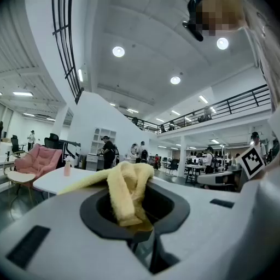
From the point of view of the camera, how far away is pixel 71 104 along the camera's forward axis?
8.211 feet

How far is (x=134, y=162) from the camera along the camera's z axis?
3.691 m

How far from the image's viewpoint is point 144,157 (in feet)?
10.967

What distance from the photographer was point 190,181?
11.268ft

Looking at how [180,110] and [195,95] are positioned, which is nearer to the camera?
[195,95]

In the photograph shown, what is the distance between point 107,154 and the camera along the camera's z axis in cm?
259.0

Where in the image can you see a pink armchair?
(40, 159)

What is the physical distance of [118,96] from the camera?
7.066 m

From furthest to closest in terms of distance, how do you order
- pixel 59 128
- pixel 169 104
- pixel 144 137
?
pixel 169 104 → pixel 144 137 → pixel 59 128

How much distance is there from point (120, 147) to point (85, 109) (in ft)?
8.049

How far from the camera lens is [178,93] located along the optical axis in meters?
5.693

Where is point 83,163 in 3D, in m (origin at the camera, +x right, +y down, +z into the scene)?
(-2.080, 0.889, 2.572)

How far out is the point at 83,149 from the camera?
2.941 meters

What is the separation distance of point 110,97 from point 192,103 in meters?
7.555

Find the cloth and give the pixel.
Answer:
(126, 188)

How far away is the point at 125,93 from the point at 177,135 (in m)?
5.549

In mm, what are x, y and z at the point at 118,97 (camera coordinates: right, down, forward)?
(-2014, -4065, 7190)

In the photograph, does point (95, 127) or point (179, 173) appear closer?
point (95, 127)

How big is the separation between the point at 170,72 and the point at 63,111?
6100mm
